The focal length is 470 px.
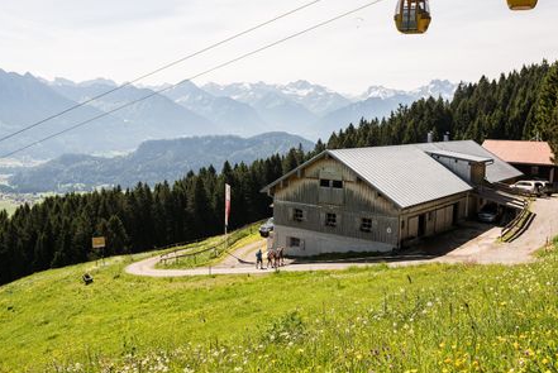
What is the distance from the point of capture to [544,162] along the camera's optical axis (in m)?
66.6

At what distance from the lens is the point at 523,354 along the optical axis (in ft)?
15.5

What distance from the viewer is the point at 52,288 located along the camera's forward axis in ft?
139

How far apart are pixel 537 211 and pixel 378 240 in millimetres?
16842

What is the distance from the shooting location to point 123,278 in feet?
142

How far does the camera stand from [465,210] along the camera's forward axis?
4778cm

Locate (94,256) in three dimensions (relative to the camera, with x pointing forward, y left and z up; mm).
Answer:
(77793, 30116, -11396)

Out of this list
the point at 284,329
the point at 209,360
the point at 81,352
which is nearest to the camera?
the point at 209,360

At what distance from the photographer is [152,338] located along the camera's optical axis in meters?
19.1

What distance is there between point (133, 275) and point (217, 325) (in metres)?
27.8

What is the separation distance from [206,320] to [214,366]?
12.2 metres

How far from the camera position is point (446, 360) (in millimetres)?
5043

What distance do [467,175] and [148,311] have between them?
36.4m

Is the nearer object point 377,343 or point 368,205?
point 377,343

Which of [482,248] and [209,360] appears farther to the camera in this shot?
[482,248]

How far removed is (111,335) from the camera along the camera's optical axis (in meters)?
22.8

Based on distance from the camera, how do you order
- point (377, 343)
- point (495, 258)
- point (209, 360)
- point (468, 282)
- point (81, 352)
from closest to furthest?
point (377, 343)
point (209, 360)
point (468, 282)
point (81, 352)
point (495, 258)

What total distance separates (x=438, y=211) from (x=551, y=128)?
30309 millimetres

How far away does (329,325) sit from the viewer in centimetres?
1154

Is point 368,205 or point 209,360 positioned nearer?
point 209,360

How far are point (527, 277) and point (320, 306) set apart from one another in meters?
8.33

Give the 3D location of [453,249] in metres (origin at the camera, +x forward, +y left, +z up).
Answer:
(36.46, -13.77, -4.99)

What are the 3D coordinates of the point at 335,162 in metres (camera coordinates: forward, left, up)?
(42.54, -5.20, 2.17)
